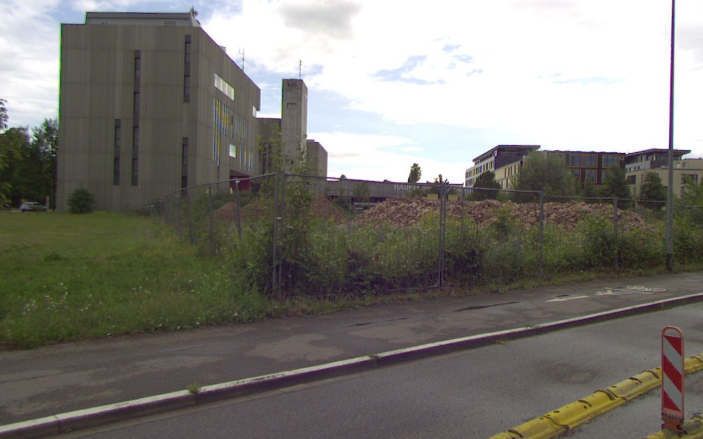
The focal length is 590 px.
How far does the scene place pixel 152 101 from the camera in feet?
248

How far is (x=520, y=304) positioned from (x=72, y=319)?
6.66 meters

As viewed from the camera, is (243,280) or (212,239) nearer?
(243,280)

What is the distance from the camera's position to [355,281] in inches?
386

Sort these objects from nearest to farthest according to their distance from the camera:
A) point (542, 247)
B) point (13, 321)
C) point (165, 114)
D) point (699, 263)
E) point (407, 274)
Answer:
point (13, 321) → point (407, 274) → point (542, 247) → point (699, 263) → point (165, 114)

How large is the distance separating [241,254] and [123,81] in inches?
2869

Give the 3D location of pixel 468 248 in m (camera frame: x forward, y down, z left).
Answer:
(11.68, 0.55, -2.33)

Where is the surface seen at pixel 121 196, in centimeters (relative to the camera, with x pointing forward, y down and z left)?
(7593, -276, 2904)

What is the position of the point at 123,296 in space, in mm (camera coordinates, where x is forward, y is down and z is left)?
(8288, 1030, 3142)

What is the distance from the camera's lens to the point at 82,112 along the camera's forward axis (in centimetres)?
7602

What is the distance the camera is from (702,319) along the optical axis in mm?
9345

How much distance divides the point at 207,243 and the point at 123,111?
66.7 m

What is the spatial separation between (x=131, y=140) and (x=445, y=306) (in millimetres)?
73390

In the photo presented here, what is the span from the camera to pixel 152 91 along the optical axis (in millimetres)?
75595

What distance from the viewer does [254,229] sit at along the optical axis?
10.1 meters

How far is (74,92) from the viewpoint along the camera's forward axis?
76.1 meters

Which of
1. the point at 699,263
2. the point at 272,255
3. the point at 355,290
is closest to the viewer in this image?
the point at 272,255

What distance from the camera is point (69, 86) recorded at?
250 ft

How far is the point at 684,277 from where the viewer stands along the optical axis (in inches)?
601

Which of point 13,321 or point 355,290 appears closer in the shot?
point 13,321

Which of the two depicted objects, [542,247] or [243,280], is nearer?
[243,280]

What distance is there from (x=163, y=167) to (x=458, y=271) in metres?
69.5

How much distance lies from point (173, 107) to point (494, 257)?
69699mm
